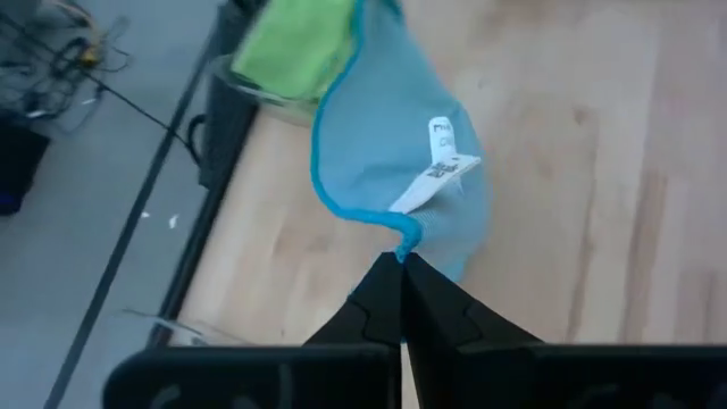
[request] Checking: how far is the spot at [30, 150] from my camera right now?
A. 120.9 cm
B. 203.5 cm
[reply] B
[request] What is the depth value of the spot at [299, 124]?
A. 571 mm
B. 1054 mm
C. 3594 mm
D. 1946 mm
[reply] A
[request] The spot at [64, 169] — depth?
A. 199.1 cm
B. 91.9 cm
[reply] A
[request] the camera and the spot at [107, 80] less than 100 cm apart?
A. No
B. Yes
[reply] A
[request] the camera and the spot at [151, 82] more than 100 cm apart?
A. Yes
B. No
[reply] A
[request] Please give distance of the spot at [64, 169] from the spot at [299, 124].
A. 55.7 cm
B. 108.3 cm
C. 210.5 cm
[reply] C
